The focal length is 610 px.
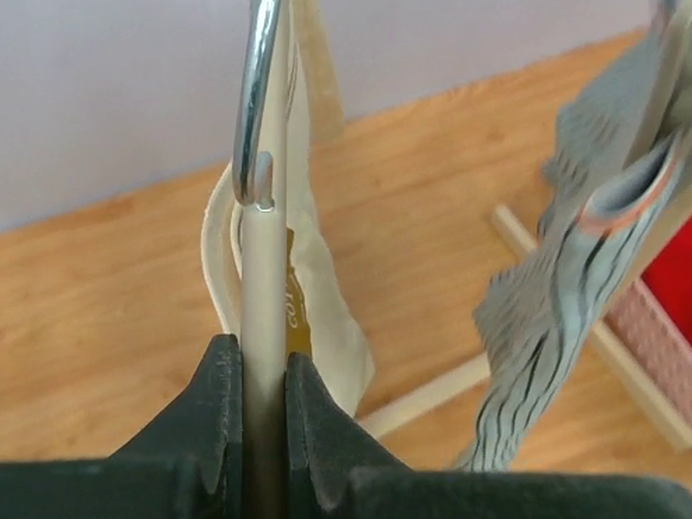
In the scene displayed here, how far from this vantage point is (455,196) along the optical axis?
67.1cm

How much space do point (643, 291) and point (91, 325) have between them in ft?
1.674

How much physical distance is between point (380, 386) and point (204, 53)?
355 mm

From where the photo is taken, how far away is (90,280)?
61.8 centimetres

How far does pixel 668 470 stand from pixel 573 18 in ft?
1.636

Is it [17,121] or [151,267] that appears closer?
[17,121]

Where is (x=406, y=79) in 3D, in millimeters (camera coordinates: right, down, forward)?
(66, -205, 709)

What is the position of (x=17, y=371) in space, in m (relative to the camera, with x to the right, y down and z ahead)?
(-0.329, 0.111, 0.565)

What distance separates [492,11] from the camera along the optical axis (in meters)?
0.675

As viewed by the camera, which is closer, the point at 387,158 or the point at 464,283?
the point at 464,283

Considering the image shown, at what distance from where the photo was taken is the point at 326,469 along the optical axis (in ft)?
0.254

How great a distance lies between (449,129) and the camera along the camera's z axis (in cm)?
71.8

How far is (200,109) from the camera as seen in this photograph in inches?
24.57

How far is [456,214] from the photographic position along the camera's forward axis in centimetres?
66.0

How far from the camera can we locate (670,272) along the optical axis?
22.31 inches

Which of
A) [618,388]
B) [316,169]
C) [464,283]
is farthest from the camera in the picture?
[316,169]

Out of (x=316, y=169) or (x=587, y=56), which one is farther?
(x=587, y=56)

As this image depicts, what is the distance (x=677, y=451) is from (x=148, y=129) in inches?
22.70

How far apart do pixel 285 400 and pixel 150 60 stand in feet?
1.699

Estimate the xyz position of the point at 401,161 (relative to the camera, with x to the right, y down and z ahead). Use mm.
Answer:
(60, -109, 695)

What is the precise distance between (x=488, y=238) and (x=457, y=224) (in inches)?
1.35

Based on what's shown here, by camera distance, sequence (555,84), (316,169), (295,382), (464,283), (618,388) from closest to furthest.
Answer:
(295,382) → (618,388) → (464,283) → (316,169) → (555,84)

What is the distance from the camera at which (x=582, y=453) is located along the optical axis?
53.7cm
